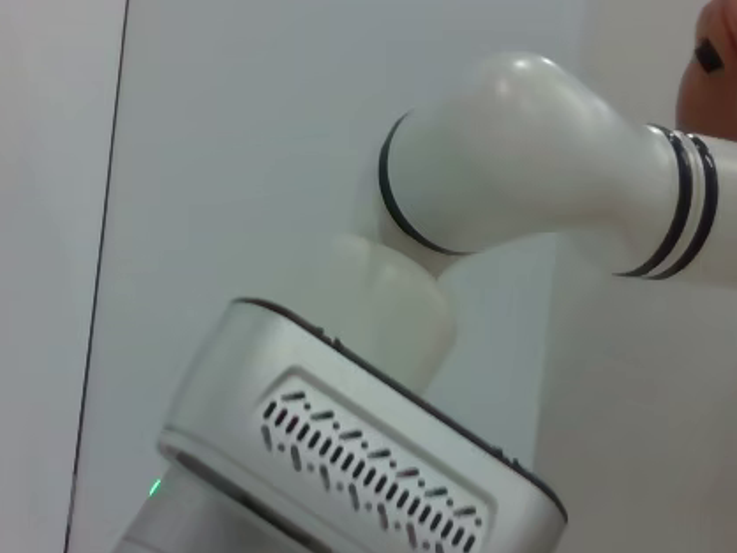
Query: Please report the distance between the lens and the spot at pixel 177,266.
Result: 91.7 cm.
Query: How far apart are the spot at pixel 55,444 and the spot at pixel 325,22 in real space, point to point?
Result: 42.2 cm.
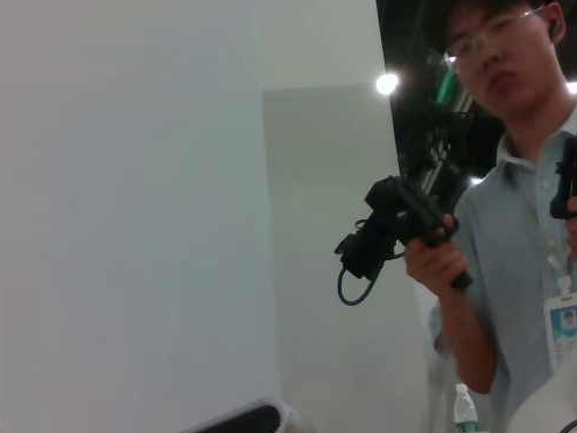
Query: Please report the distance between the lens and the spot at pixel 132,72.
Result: 96.3 cm.
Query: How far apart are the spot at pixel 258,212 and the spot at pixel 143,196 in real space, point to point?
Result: 14.7 cm.
